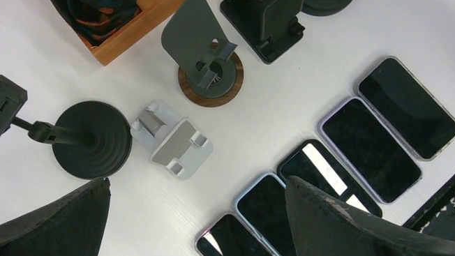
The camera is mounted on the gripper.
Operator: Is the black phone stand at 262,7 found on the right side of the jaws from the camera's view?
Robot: yep
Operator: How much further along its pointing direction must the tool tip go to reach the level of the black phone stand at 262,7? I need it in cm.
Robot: 25.2 cm
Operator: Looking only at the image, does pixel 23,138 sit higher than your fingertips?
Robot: yep
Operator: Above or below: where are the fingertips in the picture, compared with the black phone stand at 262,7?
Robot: below
